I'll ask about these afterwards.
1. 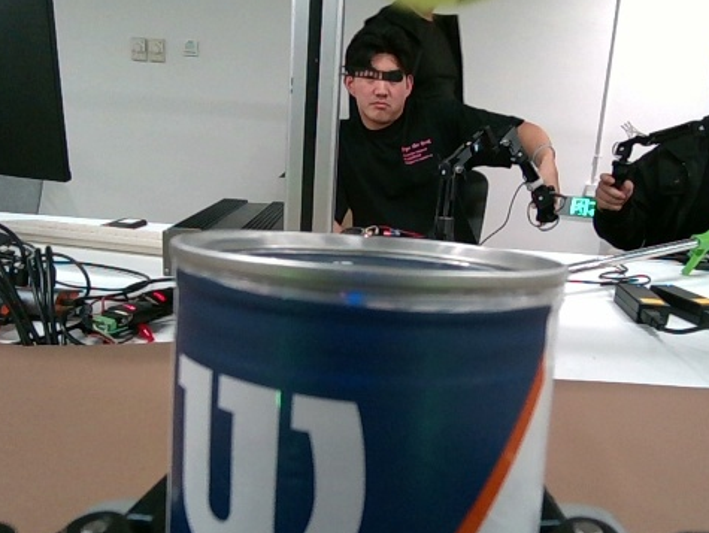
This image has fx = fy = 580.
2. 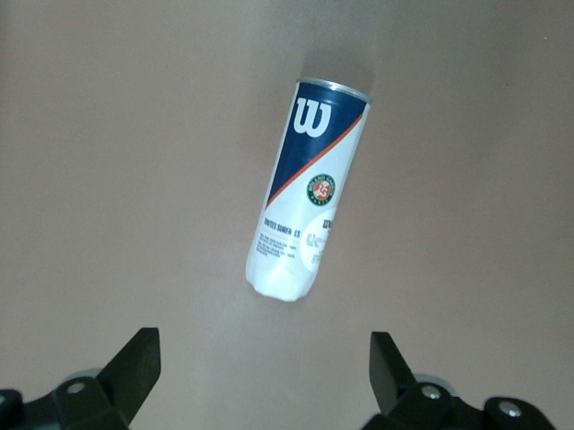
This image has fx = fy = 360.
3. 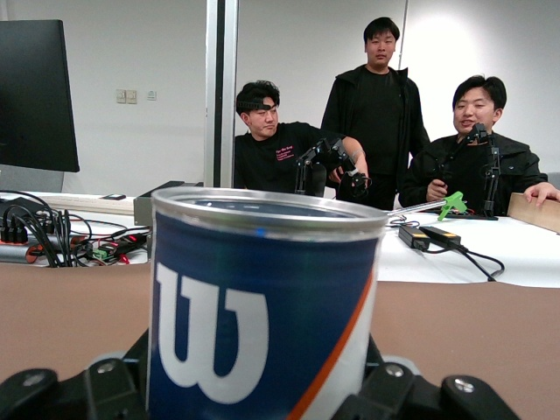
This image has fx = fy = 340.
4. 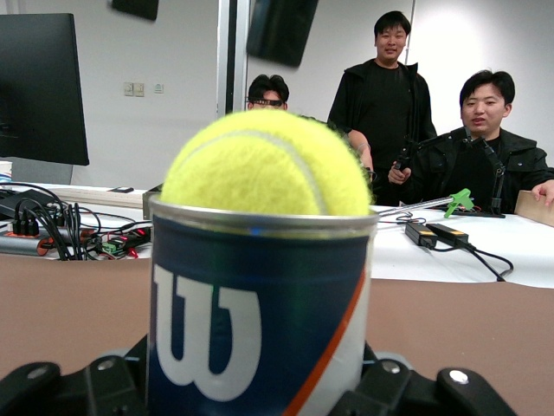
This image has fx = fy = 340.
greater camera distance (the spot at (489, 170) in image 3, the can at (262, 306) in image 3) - the spot at (489, 170) in image 3
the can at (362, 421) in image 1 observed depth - 84 millimetres
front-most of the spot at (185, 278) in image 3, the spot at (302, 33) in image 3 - the spot at (185, 278) in image 3
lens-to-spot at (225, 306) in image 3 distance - 83 millimetres
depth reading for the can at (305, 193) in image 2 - 330 millimetres
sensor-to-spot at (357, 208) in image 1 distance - 1694 millimetres
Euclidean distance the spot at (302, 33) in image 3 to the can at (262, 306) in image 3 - 3287 millimetres
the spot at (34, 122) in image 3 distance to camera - 756 millimetres
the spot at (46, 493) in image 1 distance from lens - 367 millimetres
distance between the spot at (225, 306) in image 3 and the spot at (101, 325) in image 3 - 390 millimetres
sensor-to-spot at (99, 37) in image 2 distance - 373 millimetres
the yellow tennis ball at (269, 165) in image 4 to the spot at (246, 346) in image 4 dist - 46 millimetres
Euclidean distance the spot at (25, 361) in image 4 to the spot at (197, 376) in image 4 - 343 millimetres
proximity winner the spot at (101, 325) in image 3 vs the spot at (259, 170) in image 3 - the spot at (101, 325) in image 3
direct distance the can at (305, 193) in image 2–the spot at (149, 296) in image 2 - 238 millimetres
